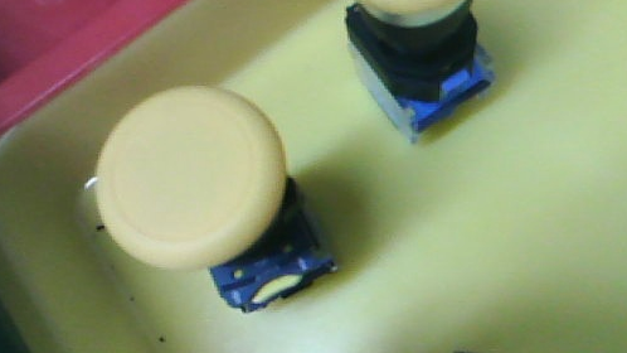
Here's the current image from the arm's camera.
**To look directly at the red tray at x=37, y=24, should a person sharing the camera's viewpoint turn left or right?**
Left

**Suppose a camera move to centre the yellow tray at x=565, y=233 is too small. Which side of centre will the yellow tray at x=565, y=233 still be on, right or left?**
Right

